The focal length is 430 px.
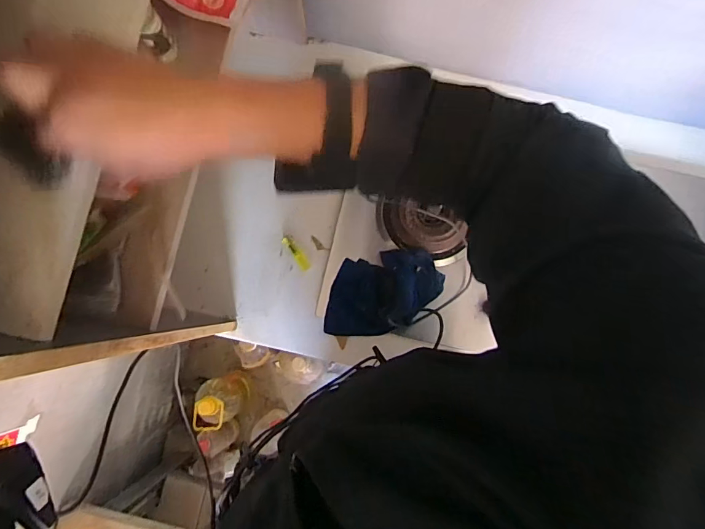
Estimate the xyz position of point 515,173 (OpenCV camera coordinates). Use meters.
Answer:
(0.114, -0.064, 0.301)

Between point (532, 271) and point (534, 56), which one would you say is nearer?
point (532, 271)

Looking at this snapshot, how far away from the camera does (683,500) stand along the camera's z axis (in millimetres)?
230

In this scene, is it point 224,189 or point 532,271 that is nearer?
point 532,271

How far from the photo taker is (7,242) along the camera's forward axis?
1.129ft

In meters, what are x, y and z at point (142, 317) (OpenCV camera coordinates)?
(-0.245, 0.062, 0.510)

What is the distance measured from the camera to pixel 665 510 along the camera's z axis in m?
0.237

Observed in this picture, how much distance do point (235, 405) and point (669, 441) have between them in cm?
153.8

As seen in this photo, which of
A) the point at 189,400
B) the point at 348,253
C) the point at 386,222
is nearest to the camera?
the point at 386,222

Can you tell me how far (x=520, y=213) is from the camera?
298 millimetres

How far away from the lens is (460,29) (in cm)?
97.0

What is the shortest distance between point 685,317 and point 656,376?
0.037 metres

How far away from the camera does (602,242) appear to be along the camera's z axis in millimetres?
263

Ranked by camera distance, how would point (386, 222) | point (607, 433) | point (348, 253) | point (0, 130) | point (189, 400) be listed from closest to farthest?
point (607, 433)
point (0, 130)
point (386, 222)
point (348, 253)
point (189, 400)

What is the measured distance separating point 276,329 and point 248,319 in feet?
0.191

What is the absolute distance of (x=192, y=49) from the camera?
539 millimetres

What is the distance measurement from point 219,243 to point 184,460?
1.025 meters

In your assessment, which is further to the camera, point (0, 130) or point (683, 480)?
point (0, 130)

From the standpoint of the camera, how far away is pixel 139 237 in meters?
0.510

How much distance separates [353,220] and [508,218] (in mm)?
849

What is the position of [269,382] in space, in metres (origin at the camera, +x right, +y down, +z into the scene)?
(-0.316, 0.450, 1.662)

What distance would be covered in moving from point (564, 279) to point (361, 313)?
0.566 metres

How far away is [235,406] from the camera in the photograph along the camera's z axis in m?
1.584
